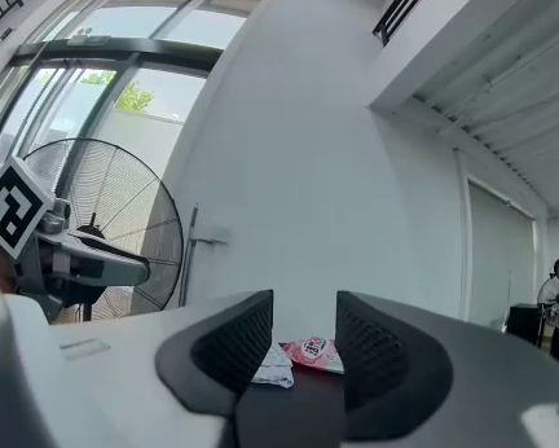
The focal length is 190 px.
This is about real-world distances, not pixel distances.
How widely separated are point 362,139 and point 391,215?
55.6cm

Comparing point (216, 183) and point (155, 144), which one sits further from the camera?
point (155, 144)

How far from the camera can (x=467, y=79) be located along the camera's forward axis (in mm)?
819

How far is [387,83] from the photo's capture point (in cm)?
98.4

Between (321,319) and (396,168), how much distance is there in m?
1.100

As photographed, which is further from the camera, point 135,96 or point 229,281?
point 135,96

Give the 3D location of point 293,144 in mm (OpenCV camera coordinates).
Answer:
(73, -463, 1076)

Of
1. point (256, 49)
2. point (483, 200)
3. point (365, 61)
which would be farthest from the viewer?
point (483, 200)

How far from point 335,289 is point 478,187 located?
220.3 centimetres

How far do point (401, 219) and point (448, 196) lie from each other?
2.100 ft

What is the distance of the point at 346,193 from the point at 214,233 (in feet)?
2.501

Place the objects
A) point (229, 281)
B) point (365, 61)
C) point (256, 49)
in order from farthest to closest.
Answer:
point (365, 61) → point (256, 49) → point (229, 281)

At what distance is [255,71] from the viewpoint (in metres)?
1.086

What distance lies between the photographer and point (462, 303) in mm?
1182

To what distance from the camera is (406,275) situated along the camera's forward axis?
112.0 cm

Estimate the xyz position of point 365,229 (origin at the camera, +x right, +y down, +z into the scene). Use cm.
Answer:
(50.9, 4.4, 109.9)

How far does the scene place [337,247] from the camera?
1.057 metres

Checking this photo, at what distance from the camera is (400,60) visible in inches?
32.83

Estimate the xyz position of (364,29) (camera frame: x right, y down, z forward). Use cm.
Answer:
(85.2, -206.7, 134.7)

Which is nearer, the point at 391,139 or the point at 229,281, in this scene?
the point at 229,281

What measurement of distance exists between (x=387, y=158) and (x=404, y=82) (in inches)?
21.39

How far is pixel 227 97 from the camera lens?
1037mm

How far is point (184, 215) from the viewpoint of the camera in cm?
93.8
